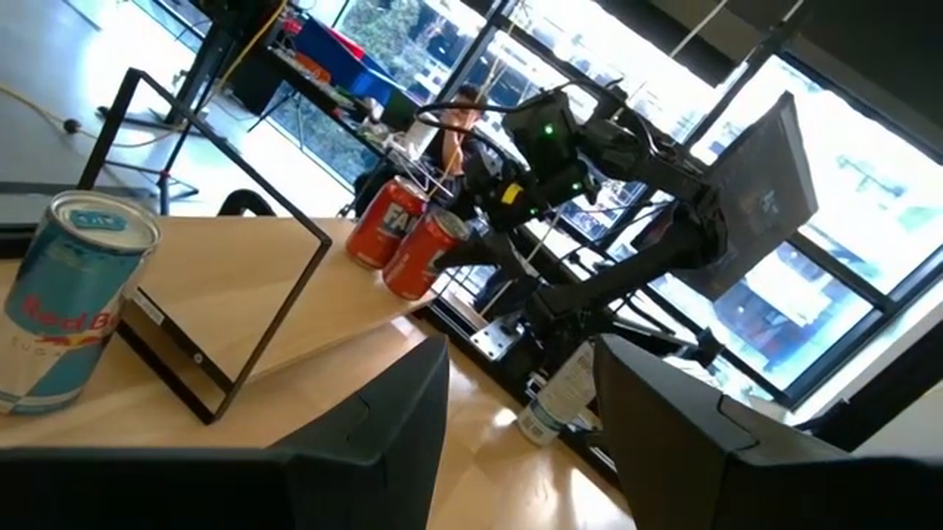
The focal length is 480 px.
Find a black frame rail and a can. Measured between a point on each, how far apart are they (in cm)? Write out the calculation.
Black frame rail: at (230, 384), depth ≈ 34.4 cm
Can: at (96, 237), depth ≈ 24.9 cm
Gap across the image ≈ 10.3 cm
Depth gap = 34.4 - 24.9 = 9.5 cm
Straight-line distance = sqrt(gap across the image^2 + depth gap^2) = sqrt(10.3^2 + 9.5^2) = 14.0 cm
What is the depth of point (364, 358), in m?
0.56
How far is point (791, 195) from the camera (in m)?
1.05
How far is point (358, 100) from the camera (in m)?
2.37
